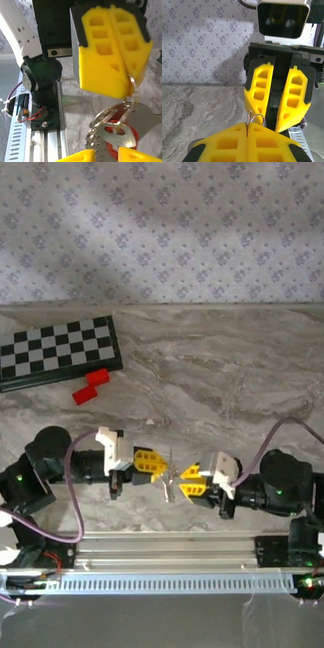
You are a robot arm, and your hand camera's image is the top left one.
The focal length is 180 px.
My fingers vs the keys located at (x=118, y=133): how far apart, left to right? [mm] Right 8 millimeters.
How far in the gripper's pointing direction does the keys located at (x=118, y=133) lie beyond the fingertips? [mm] 23 millimeters.
